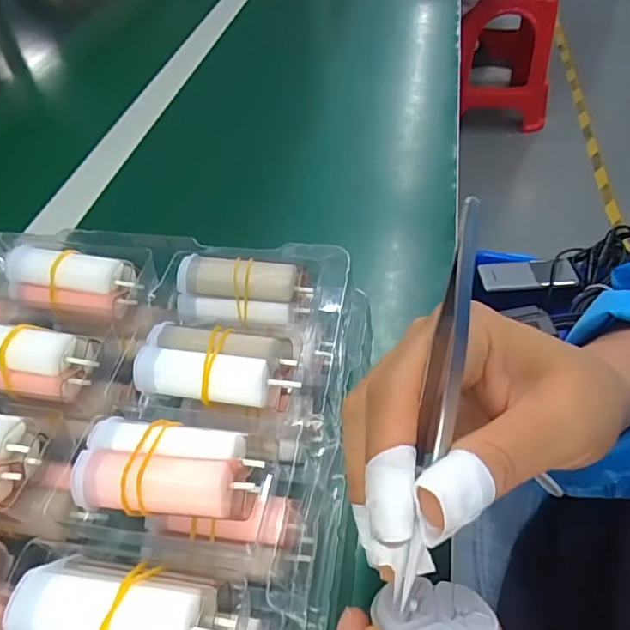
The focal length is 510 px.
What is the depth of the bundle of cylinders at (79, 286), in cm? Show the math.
Edge pixels: (4, 272), (138, 288)
Physical span ≈ 7.3 cm
Span in the image = √((138 - 4)² + (288 - 272)²) = 135 px
Distance from the camera = focal length × physical span / span in the image = 510 × 7.3 / 135 = 27.6 cm
